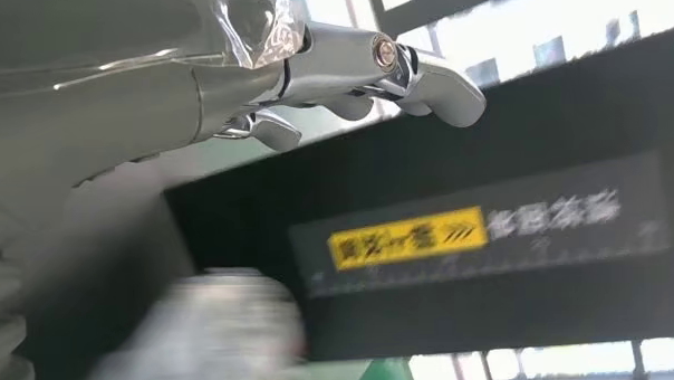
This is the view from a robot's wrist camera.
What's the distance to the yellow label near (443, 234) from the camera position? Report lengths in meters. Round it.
0.23
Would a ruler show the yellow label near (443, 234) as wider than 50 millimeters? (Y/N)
N
